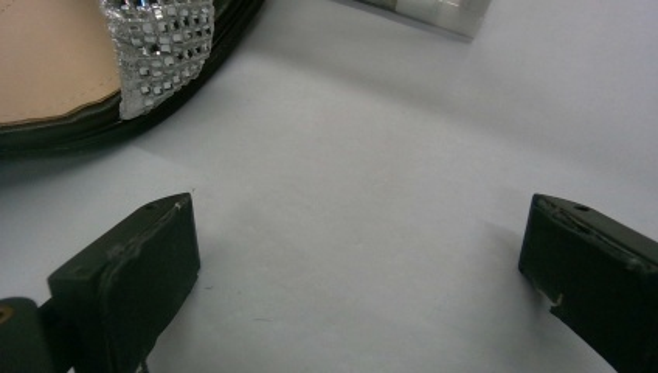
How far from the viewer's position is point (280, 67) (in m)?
0.14

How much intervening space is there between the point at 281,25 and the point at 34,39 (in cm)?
8.8

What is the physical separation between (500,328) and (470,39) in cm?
11.5

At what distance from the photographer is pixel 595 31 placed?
0.15 metres

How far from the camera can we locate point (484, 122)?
0.12 metres

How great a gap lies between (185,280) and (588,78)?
164 mm

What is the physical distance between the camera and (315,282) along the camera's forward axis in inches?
3.89

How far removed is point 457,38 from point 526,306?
0.359 ft

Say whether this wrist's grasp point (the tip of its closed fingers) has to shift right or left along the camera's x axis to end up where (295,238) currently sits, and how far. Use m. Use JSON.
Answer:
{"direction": "left", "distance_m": 0.019}

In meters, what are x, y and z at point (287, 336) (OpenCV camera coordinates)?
(-0.011, 0.041, 0.092)

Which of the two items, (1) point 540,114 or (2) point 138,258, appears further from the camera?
(1) point 540,114

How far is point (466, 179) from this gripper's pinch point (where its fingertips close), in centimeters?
3.9

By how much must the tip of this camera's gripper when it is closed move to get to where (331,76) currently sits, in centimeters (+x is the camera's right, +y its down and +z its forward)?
(-0.8, -5.0, 2.1)

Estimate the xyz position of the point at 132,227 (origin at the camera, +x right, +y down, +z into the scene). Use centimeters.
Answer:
(-3.9, 0.8, 6.7)

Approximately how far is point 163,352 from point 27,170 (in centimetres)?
8.3

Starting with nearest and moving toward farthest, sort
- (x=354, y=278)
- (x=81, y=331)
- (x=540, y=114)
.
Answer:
1. (x=81, y=331)
2. (x=354, y=278)
3. (x=540, y=114)

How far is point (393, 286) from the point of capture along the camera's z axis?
0.10 meters

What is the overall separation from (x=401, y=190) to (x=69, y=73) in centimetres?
11.4

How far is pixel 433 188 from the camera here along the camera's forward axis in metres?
0.11

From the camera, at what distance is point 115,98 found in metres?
0.11

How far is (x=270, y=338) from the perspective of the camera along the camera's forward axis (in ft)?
0.30

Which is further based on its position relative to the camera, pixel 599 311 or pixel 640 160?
pixel 640 160

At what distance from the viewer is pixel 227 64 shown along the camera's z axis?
0.444 feet

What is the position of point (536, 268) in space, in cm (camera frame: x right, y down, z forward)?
(5.0, 2.0, 8.1)

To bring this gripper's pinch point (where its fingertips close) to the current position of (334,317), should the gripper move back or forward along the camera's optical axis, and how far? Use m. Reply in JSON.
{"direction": "back", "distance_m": 0.018}

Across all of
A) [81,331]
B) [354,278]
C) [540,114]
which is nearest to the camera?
[81,331]

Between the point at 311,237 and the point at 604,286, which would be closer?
the point at 604,286
